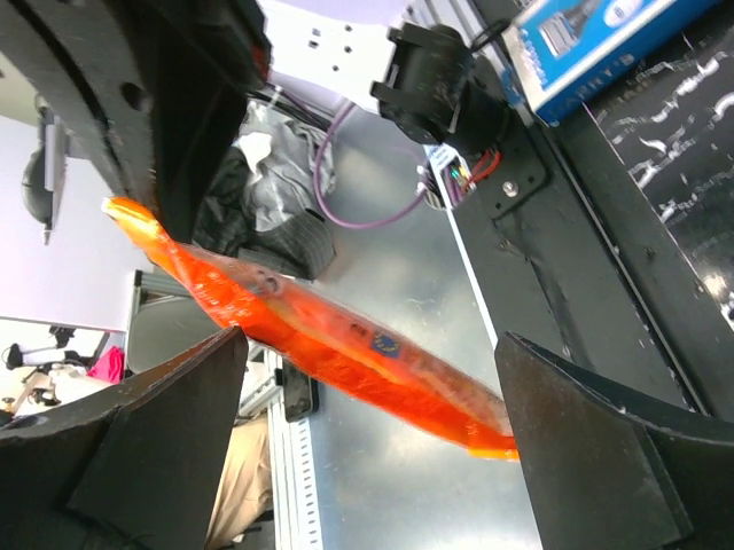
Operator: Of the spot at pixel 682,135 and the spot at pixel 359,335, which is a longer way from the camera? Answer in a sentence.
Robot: Of the spot at pixel 682,135 and the spot at pixel 359,335, the more remote from the camera is the spot at pixel 682,135.
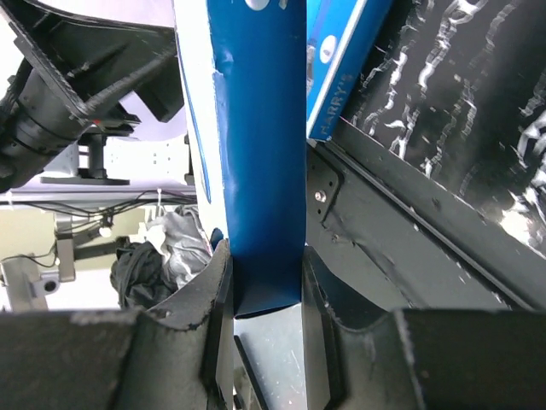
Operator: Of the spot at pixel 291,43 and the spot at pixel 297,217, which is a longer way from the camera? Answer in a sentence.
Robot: Of the spot at pixel 291,43 and the spot at pixel 297,217, the more remote from the camera is the spot at pixel 297,217.
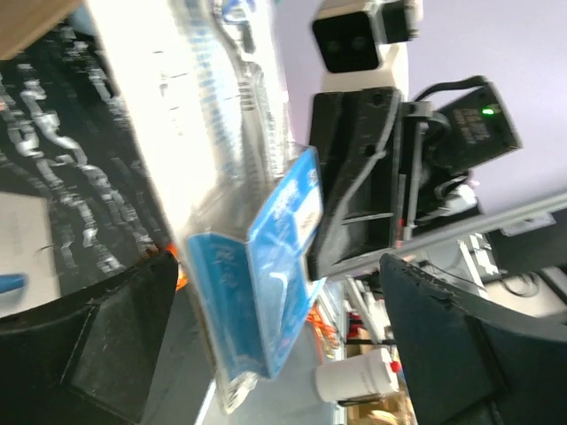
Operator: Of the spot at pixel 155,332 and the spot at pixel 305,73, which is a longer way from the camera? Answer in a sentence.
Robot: Of the spot at pixel 155,332 and the spot at pixel 305,73, the more remote from the camera is the spot at pixel 305,73.
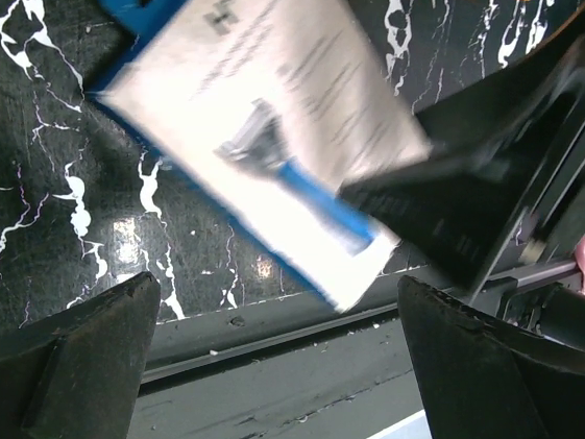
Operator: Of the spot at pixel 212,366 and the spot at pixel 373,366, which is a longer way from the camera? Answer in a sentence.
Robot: Of the spot at pixel 212,366 and the spot at pixel 373,366, the more remote from the camera is the spot at pixel 373,366.
